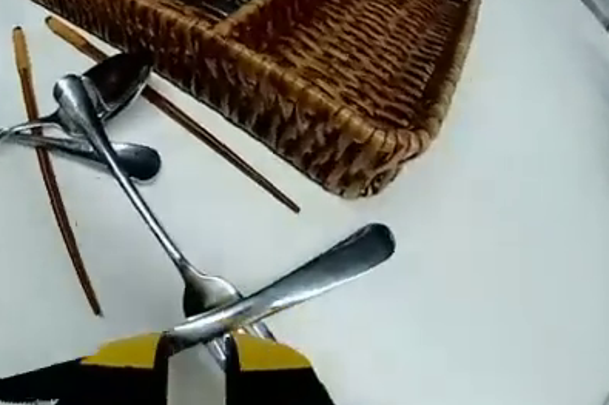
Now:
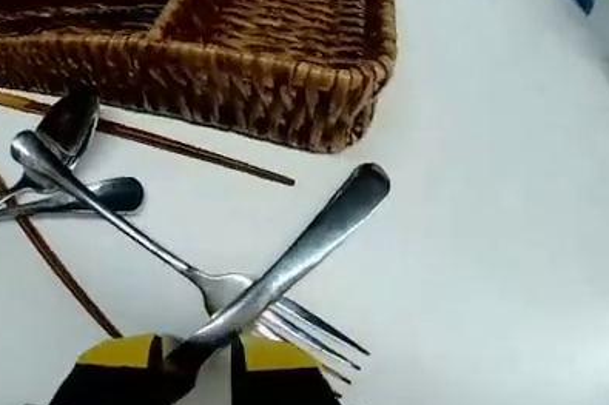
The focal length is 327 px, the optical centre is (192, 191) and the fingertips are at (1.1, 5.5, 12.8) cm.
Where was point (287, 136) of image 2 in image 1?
[309, 166]
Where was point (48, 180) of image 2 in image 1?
[78, 127]
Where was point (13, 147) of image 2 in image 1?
[57, 85]
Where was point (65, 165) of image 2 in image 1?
[99, 117]
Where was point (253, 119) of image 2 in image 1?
[284, 139]
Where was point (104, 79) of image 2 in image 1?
[162, 48]
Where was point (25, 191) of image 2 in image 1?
[53, 126]
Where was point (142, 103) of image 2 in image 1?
[189, 84]
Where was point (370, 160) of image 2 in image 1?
[382, 221]
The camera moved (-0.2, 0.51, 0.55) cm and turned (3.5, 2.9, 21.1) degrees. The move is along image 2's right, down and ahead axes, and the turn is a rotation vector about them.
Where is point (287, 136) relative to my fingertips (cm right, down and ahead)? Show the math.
Same point in image 1: (309, 166)
Lens distortion: small
Corrected for the turn = (309, 166) rotated by (-3.5, -2.9, -21.1) degrees = (278, 149)
Parallax in y = 149 - 136 = 13 px
Pixels from centre = 149 - 191 = -42 px
Depth = (focal length * move down - pixels from centre * move ahead) / parallax = (327 * 0.51 - (-42) * 0.55) / 13 = (166.77 - (-23.1)) / 13 = 189.87 / 13 = 14.6 cm
Right of the camera ≈ 4.4 cm
Down from the camera ≈ -2.6 cm
Offset = (right, down, depth) - fingertips = (4.4, -2.6, 14.6) - (1.1, 5.5, 12.8) = (3.3, -8.1, 1.8) cm
Between the fingers? no
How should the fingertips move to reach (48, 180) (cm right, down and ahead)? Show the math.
Same point in image 1: (78, 127)
Lens distortion: too large to triangulate
Depth ≈ 16.0 cm
Right of the camera ≈ -7.6 cm
Down from the camera ≈ -0.6 cm
Offset = (right, down, depth) - fingertips = (-7.6, -0.6, 16.0) - (1.1, 5.5, 12.8) = (-8.7, -6.1, 3.2) cm
Between the fingers? no
